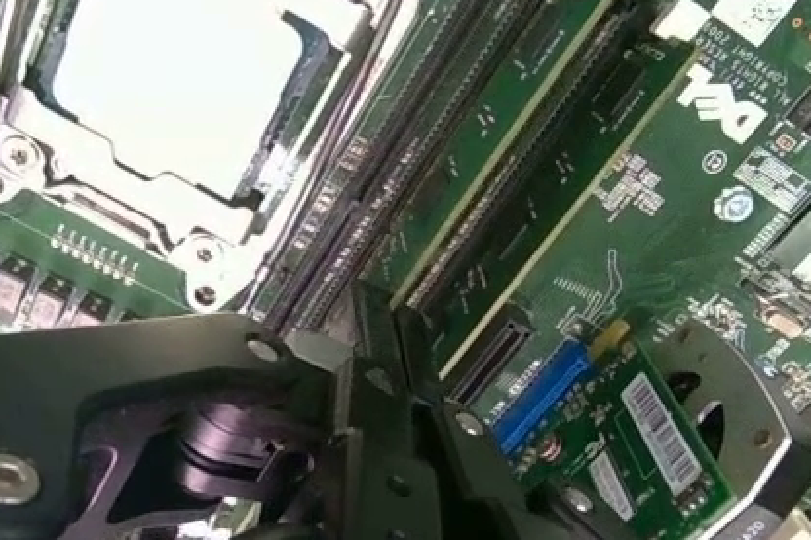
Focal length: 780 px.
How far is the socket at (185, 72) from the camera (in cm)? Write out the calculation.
True size ≈ 7.3 cm
Edge pixels: (19, 16), (355, 129)
Size in pixels = √((355 - 19)² + (129 - 16)²) = 354 px
Depth = focal length × true size / size in pixels = 780 × 7.3 / 354 = 16.1 cm
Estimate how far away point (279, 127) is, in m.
0.17
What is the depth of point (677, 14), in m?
0.13
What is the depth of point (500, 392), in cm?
20.2
